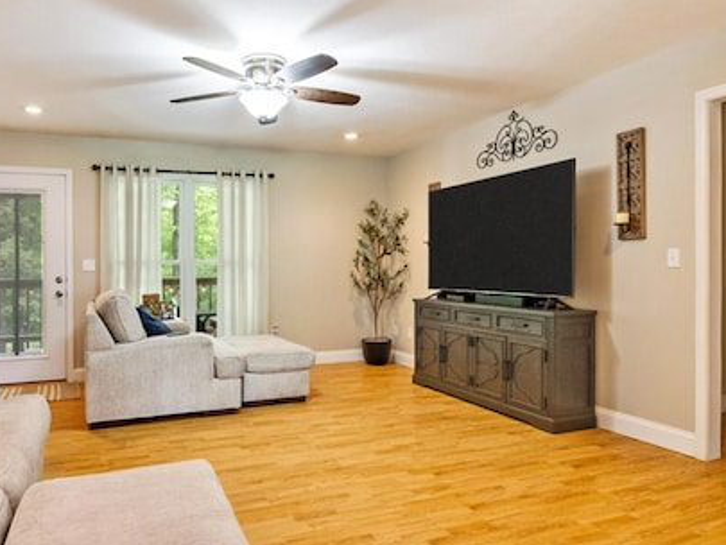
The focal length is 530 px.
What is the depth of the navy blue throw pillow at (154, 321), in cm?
442.2
